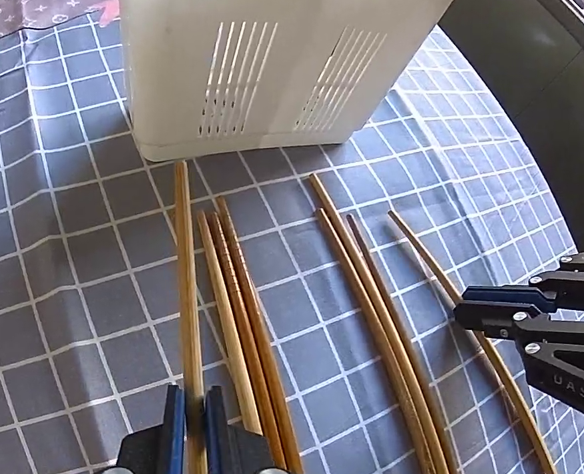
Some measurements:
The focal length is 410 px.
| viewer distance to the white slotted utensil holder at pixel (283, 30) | 6 inches |
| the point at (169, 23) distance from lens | 5 inches |
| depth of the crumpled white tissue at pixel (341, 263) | no crumpled white tissue in this image |
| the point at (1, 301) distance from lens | 6 inches |
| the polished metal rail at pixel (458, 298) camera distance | polished metal rail not found |
